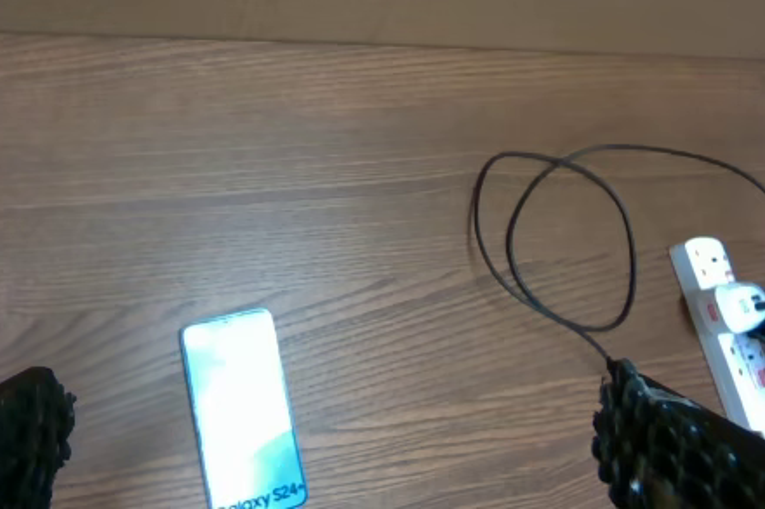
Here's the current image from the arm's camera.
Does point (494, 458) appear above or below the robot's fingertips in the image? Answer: below
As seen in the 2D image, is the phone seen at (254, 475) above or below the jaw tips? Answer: below
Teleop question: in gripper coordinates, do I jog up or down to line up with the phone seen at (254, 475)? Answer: down
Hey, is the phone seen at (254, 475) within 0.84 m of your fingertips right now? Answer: yes
